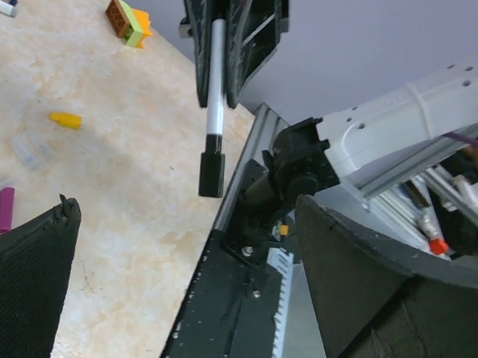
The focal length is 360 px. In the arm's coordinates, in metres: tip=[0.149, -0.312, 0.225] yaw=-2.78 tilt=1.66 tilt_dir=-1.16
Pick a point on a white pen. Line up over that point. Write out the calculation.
White pen: pixel (216, 83)
Where the gripper would land: (38, 351)
Offset right in the image ≈ 0.007 m
Offset up in the image ≈ 0.077 m
Image right, in the arm's axes = (cos(yaw), sin(yaw)) = (cos(-2.78), sin(-2.78)) = (-0.935, -0.354)
Image up, in the arm's axes = (-sin(yaw), cos(yaw)) = (0.354, -0.935)
Move = offset right * image right + offset up * image up = 0.007 * (-0.935, -0.354) + 0.077 * (0.354, -0.935) = (0.021, -0.074) m
Goal = tip + move = (0.149, -0.312) + (0.021, -0.074) = (0.170, -0.386) m
Length of the move = sqrt(0.021^2 + (-0.074)^2) = 0.077 m
Lined up already (within 0.02 m)? 0.077 >= 0.02, so no
